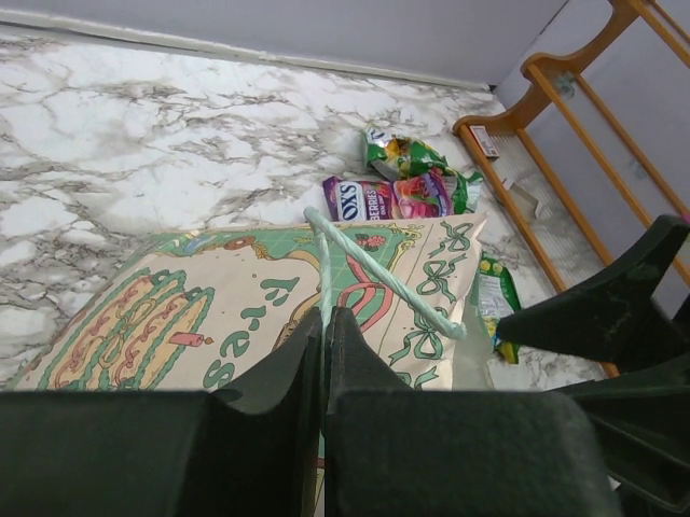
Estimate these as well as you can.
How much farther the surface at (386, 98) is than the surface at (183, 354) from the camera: 52.8 centimeters.
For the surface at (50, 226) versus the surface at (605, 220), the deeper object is the surface at (605, 220).
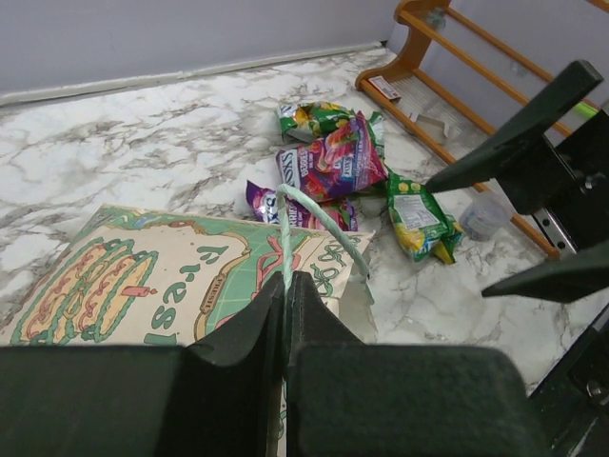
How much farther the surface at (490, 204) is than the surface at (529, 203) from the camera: 28.3 centimeters.
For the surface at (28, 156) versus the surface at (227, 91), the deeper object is the surface at (227, 91).
